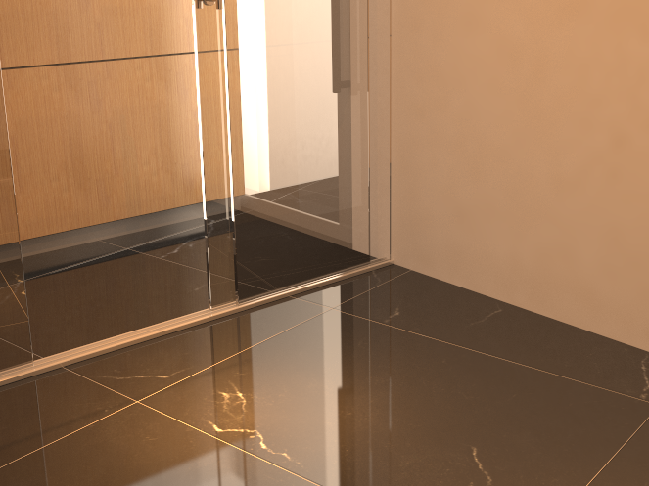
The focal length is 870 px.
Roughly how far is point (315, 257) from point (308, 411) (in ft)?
3.67

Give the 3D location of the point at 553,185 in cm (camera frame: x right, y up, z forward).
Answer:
(87, 22, 330)

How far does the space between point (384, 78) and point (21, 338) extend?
1864mm

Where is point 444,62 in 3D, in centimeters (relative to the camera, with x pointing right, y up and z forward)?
(50, 75, 359)

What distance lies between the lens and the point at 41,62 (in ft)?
13.3

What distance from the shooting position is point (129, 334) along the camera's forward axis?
3334mm

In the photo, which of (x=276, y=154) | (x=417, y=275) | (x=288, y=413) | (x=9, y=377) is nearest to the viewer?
(x=288, y=413)

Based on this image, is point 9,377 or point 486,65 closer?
point 9,377

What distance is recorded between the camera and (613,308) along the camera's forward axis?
3221mm

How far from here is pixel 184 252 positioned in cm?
432

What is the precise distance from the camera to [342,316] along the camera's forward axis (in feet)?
11.5

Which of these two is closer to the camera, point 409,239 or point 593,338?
point 593,338

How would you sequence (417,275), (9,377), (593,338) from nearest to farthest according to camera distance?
(9,377) < (593,338) < (417,275)

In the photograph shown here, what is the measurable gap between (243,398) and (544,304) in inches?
51.6

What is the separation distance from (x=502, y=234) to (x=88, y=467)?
1876 millimetres

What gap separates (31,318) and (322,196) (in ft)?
4.26

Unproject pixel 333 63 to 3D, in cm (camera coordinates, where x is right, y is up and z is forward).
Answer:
(4, 76, 361)

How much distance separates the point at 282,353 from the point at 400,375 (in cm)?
45

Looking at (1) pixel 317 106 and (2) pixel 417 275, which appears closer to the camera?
(1) pixel 317 106

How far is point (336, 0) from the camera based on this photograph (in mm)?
3540

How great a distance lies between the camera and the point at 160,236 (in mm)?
4590

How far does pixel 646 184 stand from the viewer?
118 inches

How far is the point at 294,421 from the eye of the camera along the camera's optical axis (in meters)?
2.71
